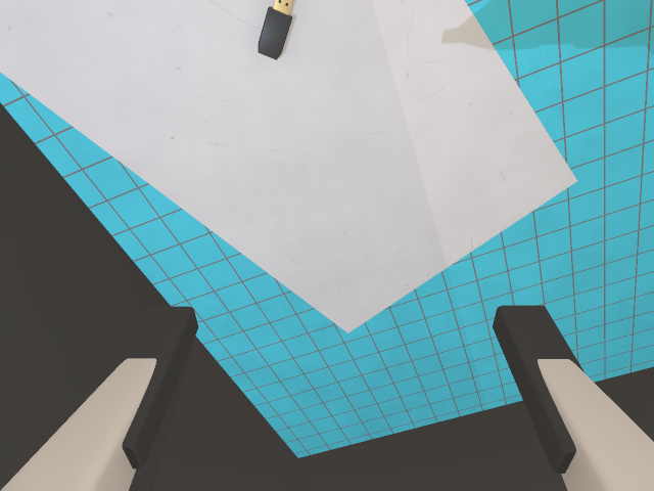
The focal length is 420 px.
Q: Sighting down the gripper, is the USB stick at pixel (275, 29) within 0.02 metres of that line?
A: Nope.
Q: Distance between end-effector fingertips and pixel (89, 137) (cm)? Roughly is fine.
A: Approx. 35 centimetres.
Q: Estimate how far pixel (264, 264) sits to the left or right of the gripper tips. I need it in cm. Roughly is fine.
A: Left 8 centimetres.
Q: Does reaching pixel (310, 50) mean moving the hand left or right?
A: Left.
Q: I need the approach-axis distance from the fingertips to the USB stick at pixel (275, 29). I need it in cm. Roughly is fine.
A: Approx. 28 centimetres.
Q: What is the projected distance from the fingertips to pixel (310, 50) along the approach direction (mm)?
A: Approx. 287 millimetres.
